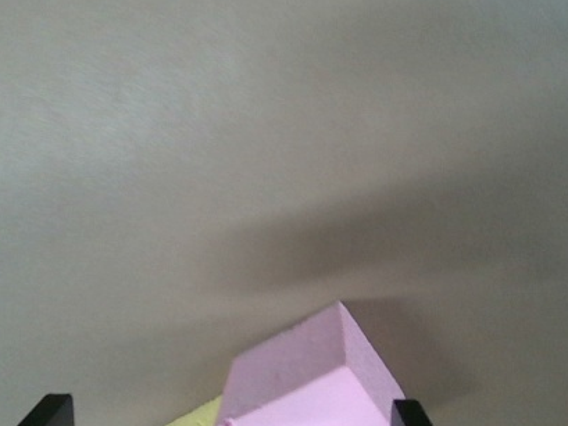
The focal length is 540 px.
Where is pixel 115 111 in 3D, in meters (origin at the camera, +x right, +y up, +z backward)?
(-0.077, 0.046, -0.243)

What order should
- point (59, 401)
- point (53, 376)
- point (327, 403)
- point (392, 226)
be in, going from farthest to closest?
point (53, 376)
point (392, 226)
point (327, 403)
point (59, 401)

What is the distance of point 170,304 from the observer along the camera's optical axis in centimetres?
26.5

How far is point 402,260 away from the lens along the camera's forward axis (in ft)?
0.832

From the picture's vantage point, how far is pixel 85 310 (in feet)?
0.880

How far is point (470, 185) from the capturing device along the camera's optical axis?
0.799 feet

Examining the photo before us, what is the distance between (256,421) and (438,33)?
17.6 cm

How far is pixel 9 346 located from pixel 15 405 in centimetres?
3.6

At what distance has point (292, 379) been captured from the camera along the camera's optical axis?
0.217m

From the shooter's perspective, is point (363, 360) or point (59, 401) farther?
point (363, 360)

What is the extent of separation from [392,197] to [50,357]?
0.632 ft

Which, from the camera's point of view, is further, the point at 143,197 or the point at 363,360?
the point at 143,197

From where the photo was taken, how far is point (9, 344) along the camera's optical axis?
0.275 metres

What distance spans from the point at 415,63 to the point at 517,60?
1.65 inches

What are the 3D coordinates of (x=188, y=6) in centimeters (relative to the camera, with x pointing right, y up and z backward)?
(-4.1, 8.9, -23.1)

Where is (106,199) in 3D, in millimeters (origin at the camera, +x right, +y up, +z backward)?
(-85, 7, -253)

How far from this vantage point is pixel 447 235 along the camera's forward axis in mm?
250

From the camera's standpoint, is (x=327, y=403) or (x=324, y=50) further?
(x=324, y=50)

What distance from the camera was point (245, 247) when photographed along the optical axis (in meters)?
0.256

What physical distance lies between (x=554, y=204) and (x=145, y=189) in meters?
0.187

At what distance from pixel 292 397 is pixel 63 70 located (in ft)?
0.570

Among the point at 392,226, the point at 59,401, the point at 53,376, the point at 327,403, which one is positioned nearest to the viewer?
the point at 59,401

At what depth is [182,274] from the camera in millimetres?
261
